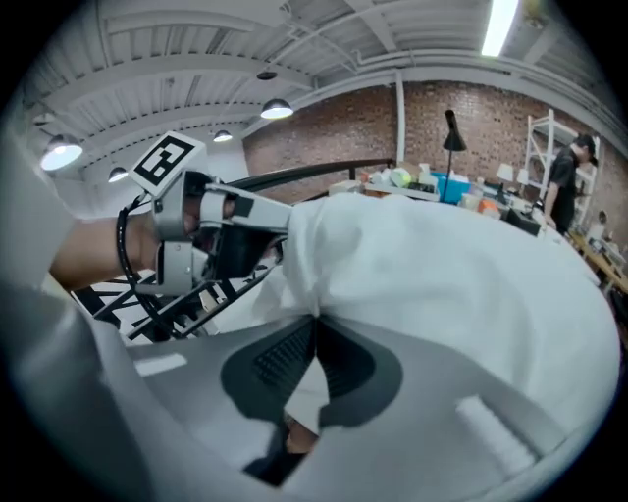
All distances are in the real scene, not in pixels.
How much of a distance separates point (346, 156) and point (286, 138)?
2021mm

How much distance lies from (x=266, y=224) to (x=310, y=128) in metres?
4.003

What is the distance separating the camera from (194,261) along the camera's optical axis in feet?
0.379

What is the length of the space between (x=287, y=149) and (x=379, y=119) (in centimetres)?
265.3

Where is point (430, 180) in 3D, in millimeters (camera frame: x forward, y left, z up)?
(620, -597, 331)

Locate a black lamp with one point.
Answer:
(453, 128)

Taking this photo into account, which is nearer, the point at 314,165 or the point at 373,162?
the point at 314,165

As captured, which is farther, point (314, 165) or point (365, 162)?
point (365, 162)

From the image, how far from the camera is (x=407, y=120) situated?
1.792 metres

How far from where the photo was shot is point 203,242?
5.01 inches

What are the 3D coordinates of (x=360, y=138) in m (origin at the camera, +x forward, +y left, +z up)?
(2.473, -0.886, 2.078)

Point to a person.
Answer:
(564,177)

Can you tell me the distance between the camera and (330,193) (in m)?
0.986

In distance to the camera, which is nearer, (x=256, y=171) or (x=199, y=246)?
(x=199, y=246)

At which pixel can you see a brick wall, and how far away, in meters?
(392, 119), 1.930 meters

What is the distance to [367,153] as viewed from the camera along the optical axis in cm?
253.9

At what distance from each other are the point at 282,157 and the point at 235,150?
245.7 centimetres

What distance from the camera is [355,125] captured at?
239.8 centimetres

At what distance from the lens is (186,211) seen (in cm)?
12.3

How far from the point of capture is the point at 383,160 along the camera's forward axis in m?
1.966
